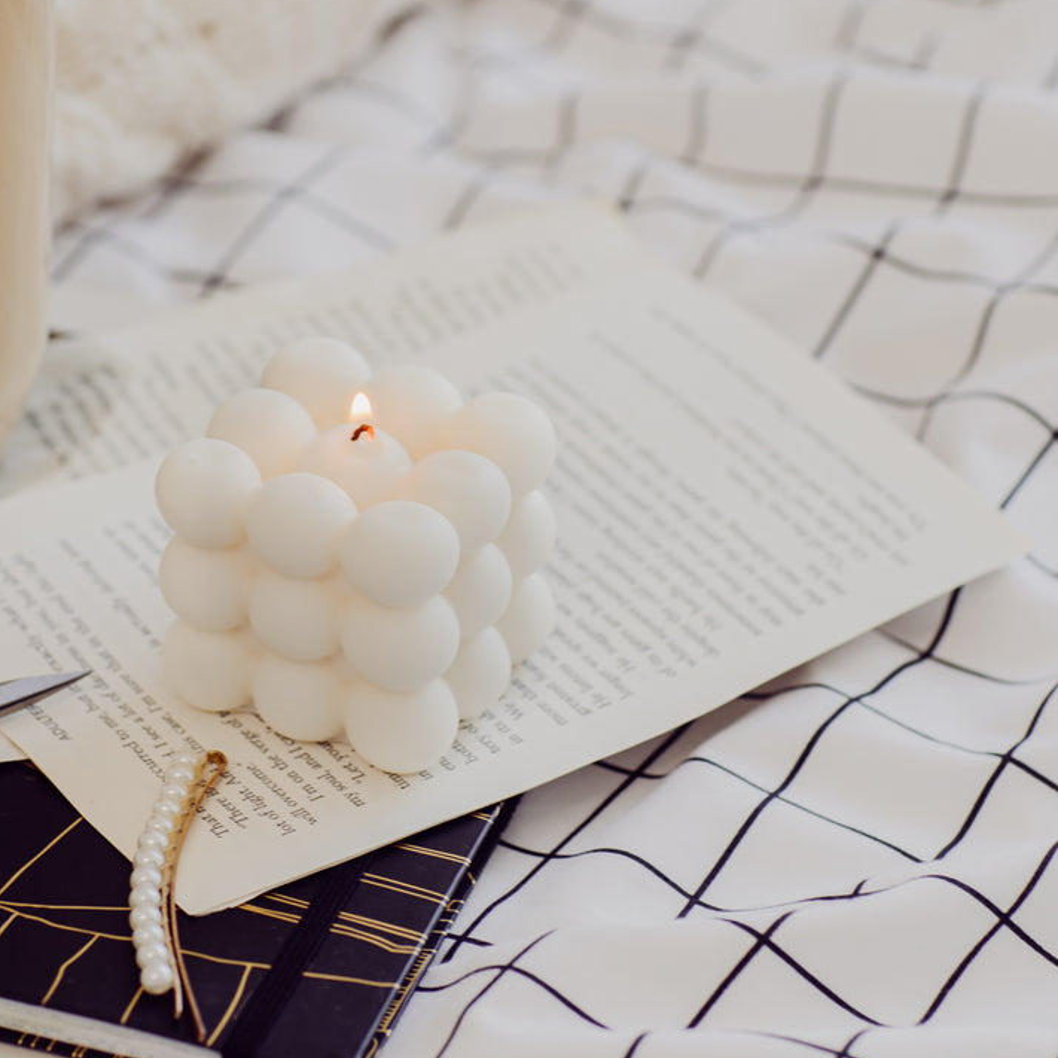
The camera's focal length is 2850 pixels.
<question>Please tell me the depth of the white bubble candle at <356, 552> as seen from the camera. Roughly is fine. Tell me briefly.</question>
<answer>The camera is 19in from the white bubble candle at <356, 552>.</answer>
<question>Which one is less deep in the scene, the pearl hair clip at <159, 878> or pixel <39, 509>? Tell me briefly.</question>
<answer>Looks like the pearl hair clip at <159, 878>.</answer>
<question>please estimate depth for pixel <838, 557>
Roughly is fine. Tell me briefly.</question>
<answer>Maybe 22in.</answer>
